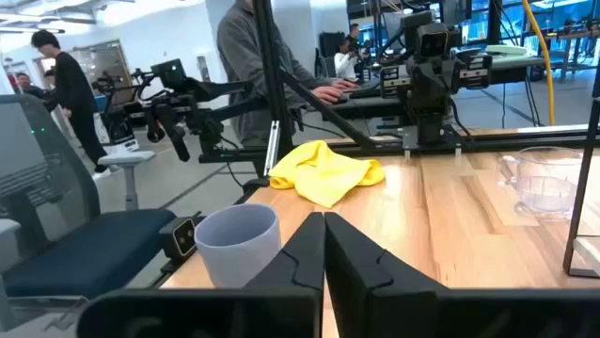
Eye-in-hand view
Relative to the camera, the table located at (422, 217) sits at a depth of 18.2 inches.
Relative to the camera, the spot at (445, 32) sits at a depth of 20.7 inches.
Relative to the camera, the spot at (513, 301) sits at a depth of 1.4 inches.
Relative to the camera, the spot at (186, 115) sits at a depth of 34.5 inches.
Relative to the camera, the spot at (429, 56) sits at a depth of 21.7 inches.
